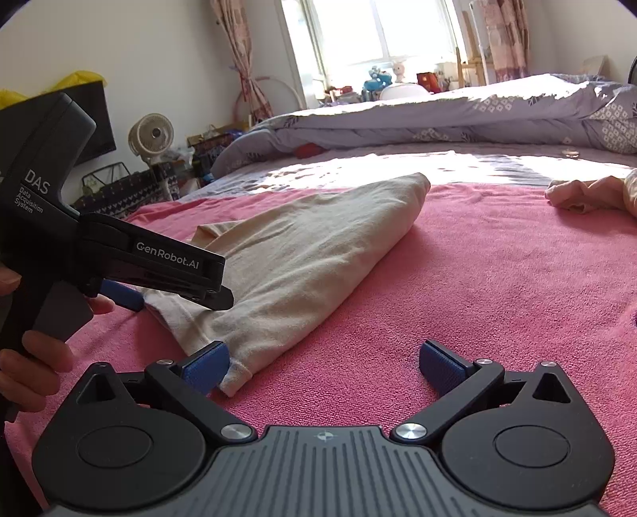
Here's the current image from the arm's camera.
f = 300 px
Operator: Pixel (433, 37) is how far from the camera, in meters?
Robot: Pixel (433, 37) sits about 2.120 m away.
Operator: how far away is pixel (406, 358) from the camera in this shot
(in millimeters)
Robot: Maybe 144 mm.
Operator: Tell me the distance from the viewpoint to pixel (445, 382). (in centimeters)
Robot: Its depth is about 10.5 cm.
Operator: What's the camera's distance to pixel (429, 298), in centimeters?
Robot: Approximately 18.8 cm.
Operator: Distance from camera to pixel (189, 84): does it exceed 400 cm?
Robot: No
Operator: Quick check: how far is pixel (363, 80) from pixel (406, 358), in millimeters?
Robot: That's roughly 3253 mm.
